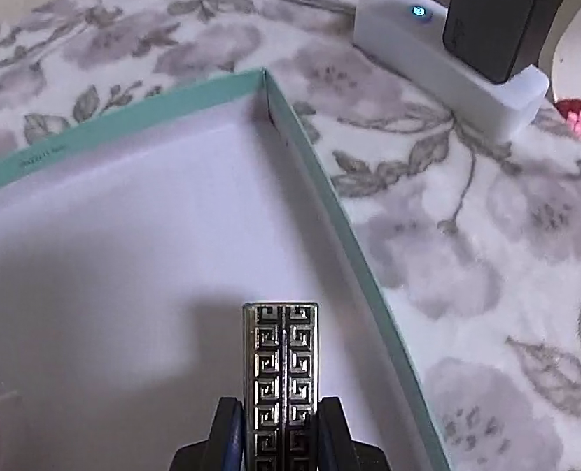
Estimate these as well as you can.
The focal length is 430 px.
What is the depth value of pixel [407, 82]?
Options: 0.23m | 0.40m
0.23m
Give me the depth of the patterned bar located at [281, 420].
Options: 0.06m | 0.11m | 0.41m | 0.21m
0.11m
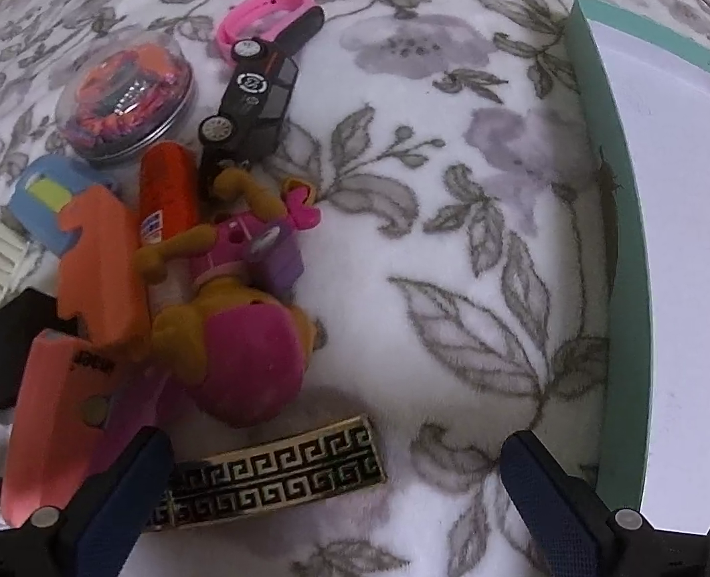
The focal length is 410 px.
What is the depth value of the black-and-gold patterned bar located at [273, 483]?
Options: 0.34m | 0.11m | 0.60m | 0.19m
0.11m
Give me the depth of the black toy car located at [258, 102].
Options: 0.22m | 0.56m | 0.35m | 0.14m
0.14m
